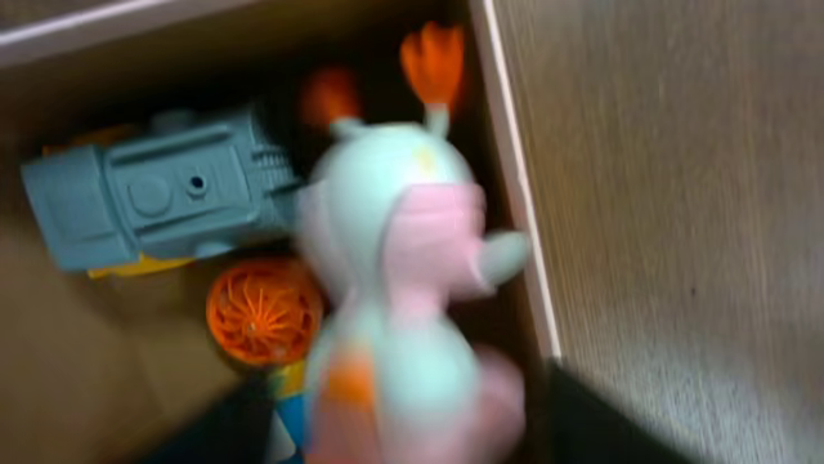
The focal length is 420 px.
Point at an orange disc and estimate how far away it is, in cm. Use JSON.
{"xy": [264, 309], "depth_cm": 18.1}
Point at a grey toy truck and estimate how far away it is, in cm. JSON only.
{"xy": [153, 193], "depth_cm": 12.6}
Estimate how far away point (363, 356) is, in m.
0.105
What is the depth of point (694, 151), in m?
0.201
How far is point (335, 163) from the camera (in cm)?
12.0
